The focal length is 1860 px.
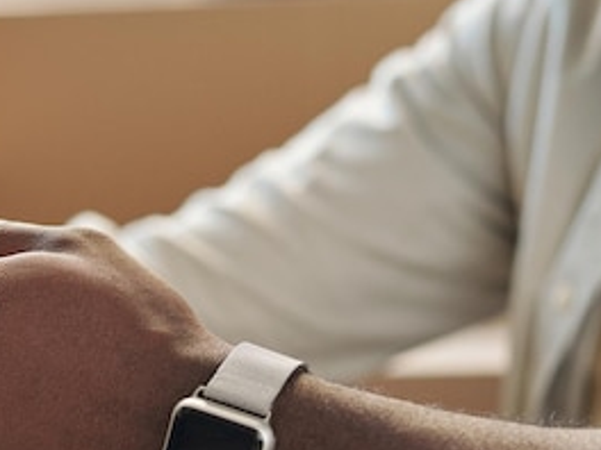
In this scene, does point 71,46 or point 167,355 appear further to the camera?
point 71,46

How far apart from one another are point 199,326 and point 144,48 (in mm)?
830

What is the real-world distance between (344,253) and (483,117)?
12 cm

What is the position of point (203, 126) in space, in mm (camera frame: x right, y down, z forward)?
(-80, -82, 1540)

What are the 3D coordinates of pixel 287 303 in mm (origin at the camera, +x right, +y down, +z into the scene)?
(-8, 49, 1167)

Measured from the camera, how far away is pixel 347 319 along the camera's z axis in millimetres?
1182

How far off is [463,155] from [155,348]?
1.64 ft

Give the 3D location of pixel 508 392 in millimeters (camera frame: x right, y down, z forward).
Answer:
(127, 102, 1133)

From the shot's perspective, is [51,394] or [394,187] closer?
[51,394]

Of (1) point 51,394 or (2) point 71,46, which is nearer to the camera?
(1) point 51,394

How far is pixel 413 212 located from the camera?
46.6 inches

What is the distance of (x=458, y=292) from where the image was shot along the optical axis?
121 centimetres

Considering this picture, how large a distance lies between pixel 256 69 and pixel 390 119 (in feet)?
1.20

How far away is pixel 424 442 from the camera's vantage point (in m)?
0.71

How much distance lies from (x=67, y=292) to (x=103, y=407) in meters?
0.05

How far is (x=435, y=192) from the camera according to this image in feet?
3.88

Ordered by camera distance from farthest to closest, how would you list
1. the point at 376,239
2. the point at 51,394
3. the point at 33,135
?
the point at 33,135, the point at 376,239, the point at 51,394

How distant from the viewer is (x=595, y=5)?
1.16m

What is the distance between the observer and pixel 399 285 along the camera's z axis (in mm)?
1187

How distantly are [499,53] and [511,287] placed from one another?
0.51 feet

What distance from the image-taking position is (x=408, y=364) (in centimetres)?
140

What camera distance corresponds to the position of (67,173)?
1530mm

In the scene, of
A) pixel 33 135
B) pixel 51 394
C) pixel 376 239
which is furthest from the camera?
pixel 33 135
